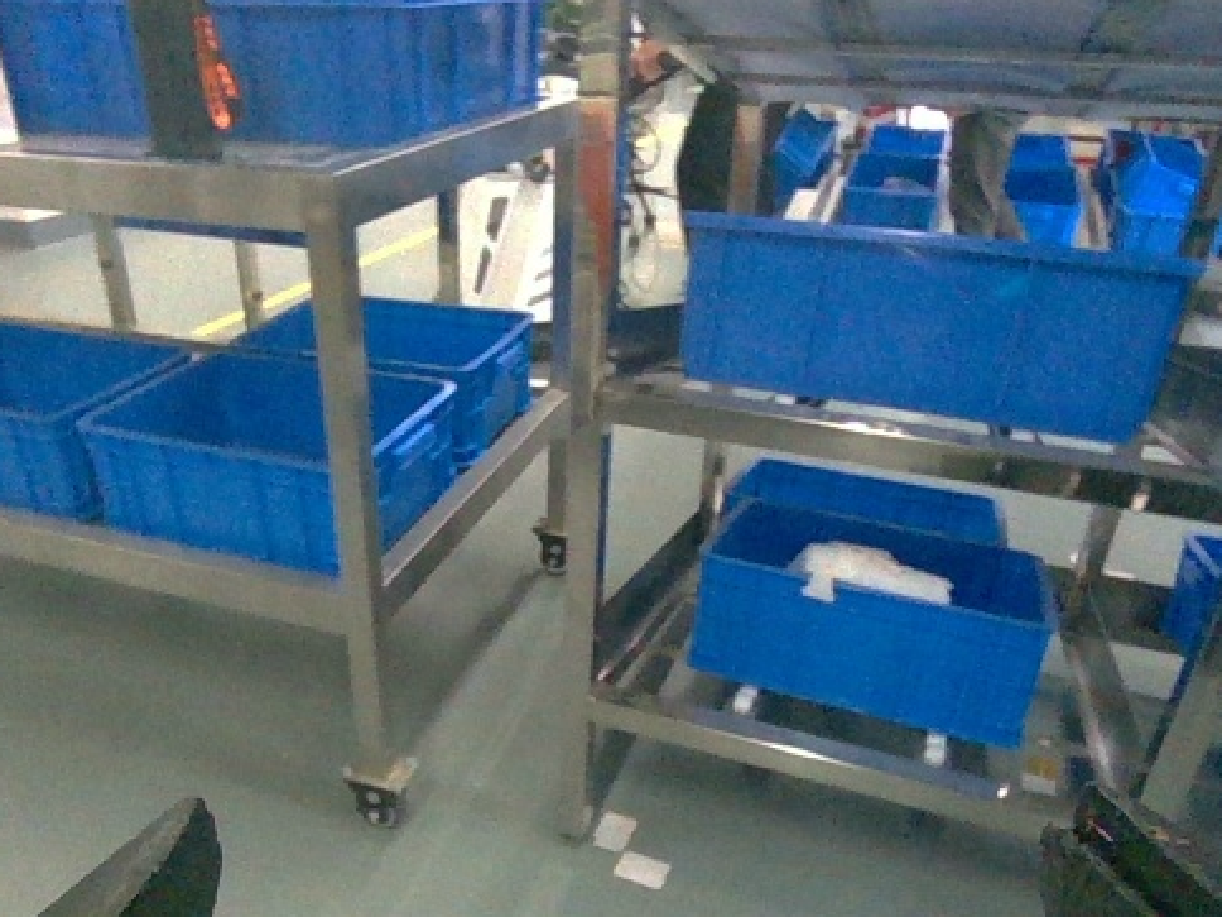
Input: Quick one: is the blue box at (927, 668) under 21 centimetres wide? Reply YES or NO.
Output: NO
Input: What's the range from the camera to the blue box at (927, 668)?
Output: 48.5 inches
